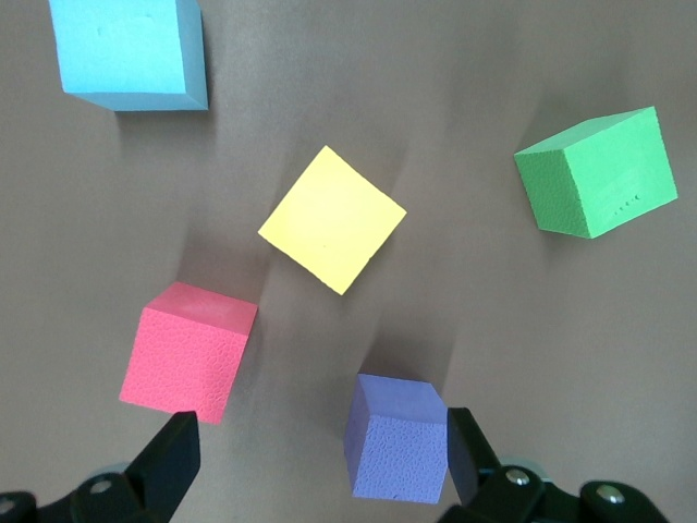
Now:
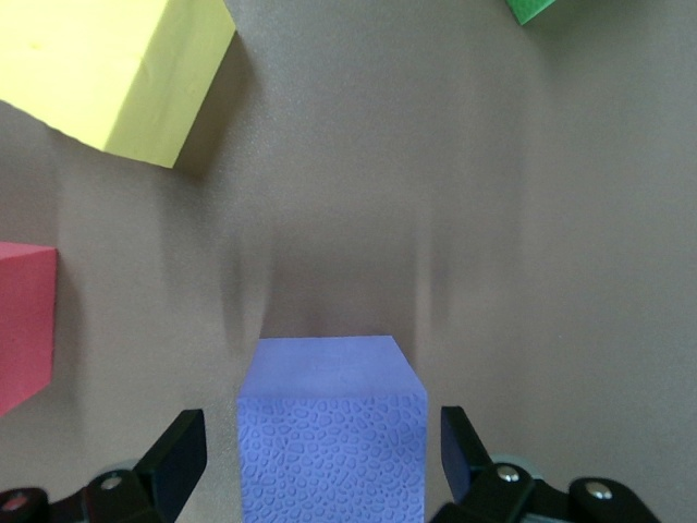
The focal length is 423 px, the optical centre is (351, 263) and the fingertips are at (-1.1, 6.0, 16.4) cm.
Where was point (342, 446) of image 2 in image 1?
[413, 444]
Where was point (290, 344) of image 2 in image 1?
[378, 381]
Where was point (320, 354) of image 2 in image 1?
[398, 391]
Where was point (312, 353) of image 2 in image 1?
[393, 390]
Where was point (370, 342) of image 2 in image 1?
[421, 387]
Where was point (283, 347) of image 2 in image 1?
[375, 382]
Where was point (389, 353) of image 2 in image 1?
[433, 397]
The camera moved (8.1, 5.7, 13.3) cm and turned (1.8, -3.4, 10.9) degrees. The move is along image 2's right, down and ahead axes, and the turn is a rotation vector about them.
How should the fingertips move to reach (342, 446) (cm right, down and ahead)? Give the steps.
Match in image 1: (413, 444)
Lens distortion: small
Without the rotation = (413, 444) rotated by (-1.8, 3.4, -10.9) degrees = (475, 444)
Disparity in x = 475 − 342 = 133 px
Pixels from centre = 475 − 351 = 124 px
Depth = (focal length × move right − pixels from centre × move ahead) / disparity = (423 × 8.1 − 124 × 13.3) / 133 = (3426.3 − 1649.2) / 133 = 1777.1 / 133 = 13.4 cm
Right of the camera = (x − centre x) × depth / focal length = (342 − 351) × 13.4 / 423 = -0.3 cm
Down from the camera = (y − centre y) × depth / focal length = (446 − 263) × 13.4 / 423 = 5.8 cm
Offset = (right, down, depth) − fingertips = (-0.3, 5.8, 13.4) − (-1.1, 6.0, 16.4) = (0.8, -0.2, -3.0) cm
Between the fingers? maybe
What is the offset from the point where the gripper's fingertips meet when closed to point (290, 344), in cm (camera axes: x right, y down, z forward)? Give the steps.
Match in image 1: (378, 381)
Lens distortion: small
Without the rotation = (378, 381) rotated by (-1.8, 3.4, -10.9) degrees = (427, 386)
Disparity in x = 427 − 290 = 137 px
Pixels from centre = 427 − 351 = 76 px
Depth = (focal length × move right − pixels from centre × move ahead) / disparity = (423 × 8.1 − 76 × 13.3) / 137 = (3426.3 − 1010.8) / 137 = 2415.5 / 137 = 17.6 cm
Right of the camera = (x − centre x) × depth / focal length = (290 − 351) × 17.6 / 423 = -2.5 cm
Down from the camera = (y − centre y) × depth / focal length = (344 − 263) × 17.6 / 423 = 3.4 cm
Offset = (right, down, depth) − fingertips = (-2.5, 3.4, 17.6) − (-1.1, 6.0, 16.4) = (-1.4, -2.6, 1.2) cm
Between the fingers? no
